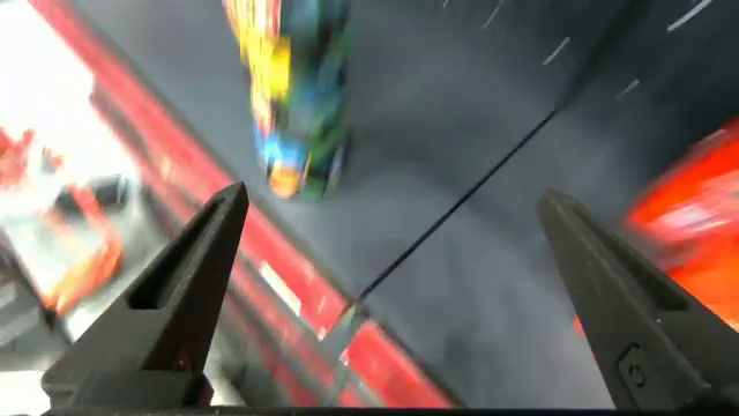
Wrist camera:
- farther item, the surface at [32, 218] vs the surface at [438, 207]: The surface at [32, 218]
